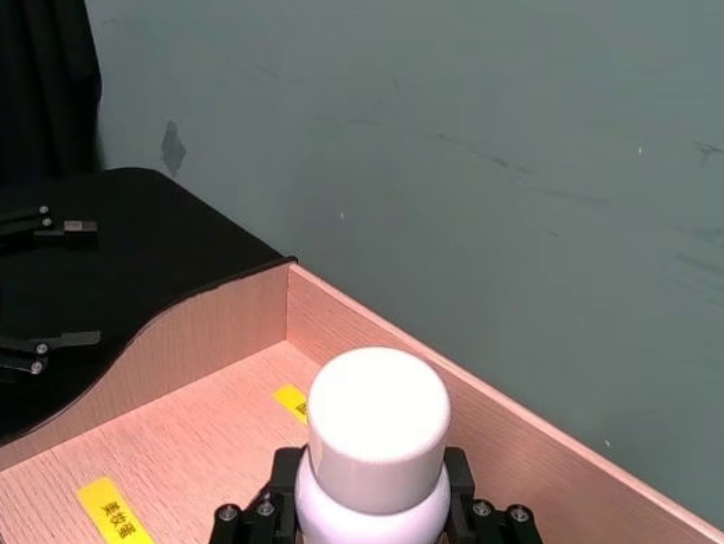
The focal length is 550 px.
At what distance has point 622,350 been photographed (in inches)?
14.13

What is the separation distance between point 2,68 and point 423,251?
71.2 cm

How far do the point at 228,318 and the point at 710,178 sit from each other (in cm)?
27.0

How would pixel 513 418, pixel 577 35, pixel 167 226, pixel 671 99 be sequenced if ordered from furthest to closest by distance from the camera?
pixel 167 226 > pixel 577 35 > pixel 671 99 > pixel 513 418

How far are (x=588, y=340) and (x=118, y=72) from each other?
748mm

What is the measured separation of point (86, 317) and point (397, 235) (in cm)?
28.4

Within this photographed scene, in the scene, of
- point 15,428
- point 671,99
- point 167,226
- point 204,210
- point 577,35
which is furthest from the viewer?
point 204,210

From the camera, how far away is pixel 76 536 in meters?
0.211

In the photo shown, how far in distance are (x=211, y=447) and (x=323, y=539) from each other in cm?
14.4

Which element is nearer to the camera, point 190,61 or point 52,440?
point 52,440

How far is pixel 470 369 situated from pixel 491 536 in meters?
0.337

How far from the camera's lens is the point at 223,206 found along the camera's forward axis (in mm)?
689

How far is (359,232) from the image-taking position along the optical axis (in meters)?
0.515

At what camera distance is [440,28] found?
1.283ft

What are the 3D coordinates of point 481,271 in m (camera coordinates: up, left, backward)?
(0.000, -0.092, -0.424)

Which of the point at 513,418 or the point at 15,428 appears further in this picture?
the point at 15,428

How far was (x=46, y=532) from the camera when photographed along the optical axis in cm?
21.1

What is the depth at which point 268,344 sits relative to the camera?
1.076 ft

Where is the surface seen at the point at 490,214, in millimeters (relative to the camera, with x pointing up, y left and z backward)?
(42, -94, -405)

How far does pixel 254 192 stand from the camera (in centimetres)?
62.8

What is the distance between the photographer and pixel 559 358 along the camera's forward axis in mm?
396

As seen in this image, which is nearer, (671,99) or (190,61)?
(671,99)

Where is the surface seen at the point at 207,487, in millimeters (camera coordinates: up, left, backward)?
(-97, 69, -238)
